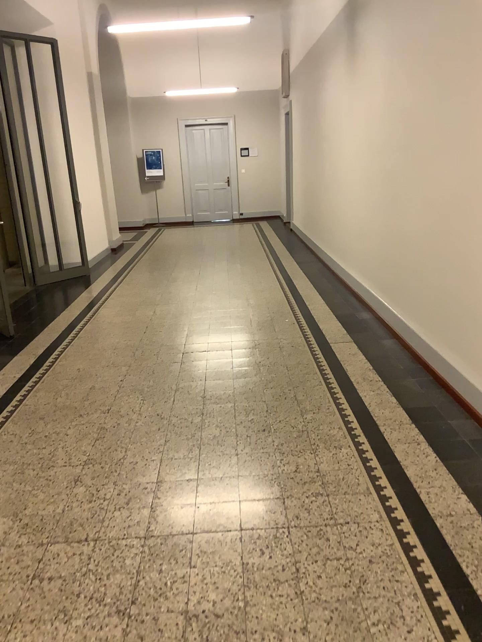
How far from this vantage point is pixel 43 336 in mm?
4910

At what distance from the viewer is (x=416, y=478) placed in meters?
2.51

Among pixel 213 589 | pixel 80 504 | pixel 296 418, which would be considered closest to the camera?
pixel 213 589

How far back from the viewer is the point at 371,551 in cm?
208

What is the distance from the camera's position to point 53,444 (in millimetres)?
3043

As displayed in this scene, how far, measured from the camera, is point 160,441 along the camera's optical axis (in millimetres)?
3002

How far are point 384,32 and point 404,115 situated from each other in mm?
845

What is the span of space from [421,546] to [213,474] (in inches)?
40.3

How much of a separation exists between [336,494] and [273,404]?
1.01 metres

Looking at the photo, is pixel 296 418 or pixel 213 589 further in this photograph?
pixel 296 418

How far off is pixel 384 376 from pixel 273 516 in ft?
5.55

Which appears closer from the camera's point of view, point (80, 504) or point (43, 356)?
point (80, 504)

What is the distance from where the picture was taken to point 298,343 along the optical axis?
14.5ft

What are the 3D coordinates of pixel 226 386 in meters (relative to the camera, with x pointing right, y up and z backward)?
(-0.10, -0.50, -3.69)

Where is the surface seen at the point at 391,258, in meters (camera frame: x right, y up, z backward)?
(1.30, 0.48, -4.58)

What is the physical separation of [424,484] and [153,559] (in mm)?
1258

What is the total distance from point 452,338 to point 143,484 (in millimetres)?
2057

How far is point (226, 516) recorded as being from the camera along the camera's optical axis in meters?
2.33

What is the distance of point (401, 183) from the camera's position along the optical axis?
4.22 metres

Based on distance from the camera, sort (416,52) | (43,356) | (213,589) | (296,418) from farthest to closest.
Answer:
(43,356) → (416,52) → (296,418) → (213,589)

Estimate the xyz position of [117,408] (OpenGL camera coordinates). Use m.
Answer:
(-0.78, -0.61, -3.44)

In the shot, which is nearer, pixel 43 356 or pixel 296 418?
pixel 296 418

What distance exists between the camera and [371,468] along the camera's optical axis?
8.62 feet
